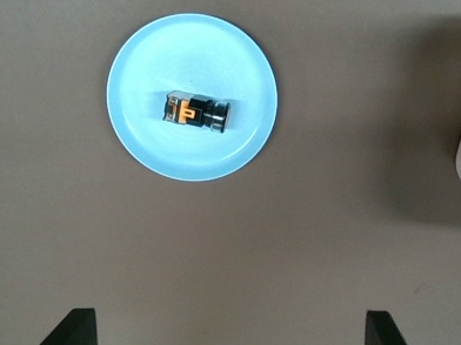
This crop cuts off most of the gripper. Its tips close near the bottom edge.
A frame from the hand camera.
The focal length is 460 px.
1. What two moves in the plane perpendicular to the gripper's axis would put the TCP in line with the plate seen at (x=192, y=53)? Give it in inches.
The alignment correction needed for the plate seen at (x=192, y=53) in the end effector's frame is 2.5in left and 6.0in up.
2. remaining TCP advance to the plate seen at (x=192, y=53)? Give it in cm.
I'd say 34.4cm.
